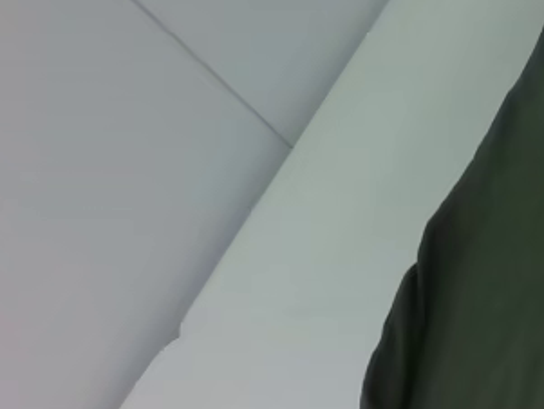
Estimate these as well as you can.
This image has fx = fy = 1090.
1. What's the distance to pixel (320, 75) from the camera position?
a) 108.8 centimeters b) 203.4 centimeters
a
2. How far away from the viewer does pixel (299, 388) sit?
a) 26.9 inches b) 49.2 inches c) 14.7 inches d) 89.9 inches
a
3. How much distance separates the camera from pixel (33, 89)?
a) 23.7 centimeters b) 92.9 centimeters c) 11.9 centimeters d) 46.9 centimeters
b
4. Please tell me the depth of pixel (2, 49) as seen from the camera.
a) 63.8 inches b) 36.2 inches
b
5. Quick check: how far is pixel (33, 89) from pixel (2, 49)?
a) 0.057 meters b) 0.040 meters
b
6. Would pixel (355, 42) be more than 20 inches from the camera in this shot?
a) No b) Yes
b
